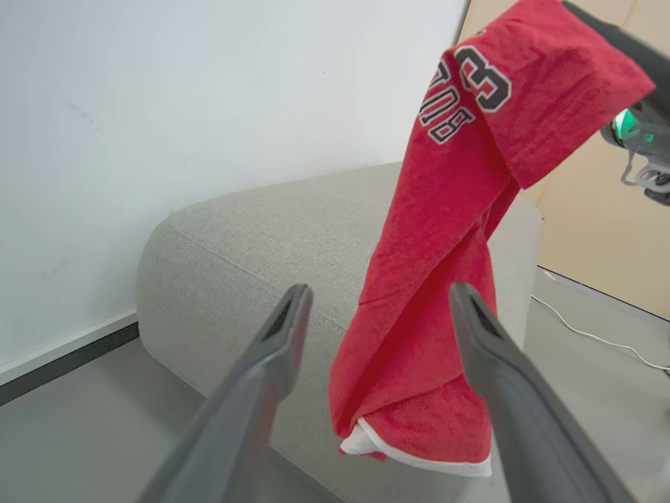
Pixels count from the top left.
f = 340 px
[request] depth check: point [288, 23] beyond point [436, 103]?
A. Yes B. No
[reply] A
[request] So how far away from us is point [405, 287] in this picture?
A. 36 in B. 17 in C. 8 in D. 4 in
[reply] C
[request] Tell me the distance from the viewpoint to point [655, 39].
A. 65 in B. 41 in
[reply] B
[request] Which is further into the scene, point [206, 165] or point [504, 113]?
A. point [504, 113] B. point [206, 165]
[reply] B
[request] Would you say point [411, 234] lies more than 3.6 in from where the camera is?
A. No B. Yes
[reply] B
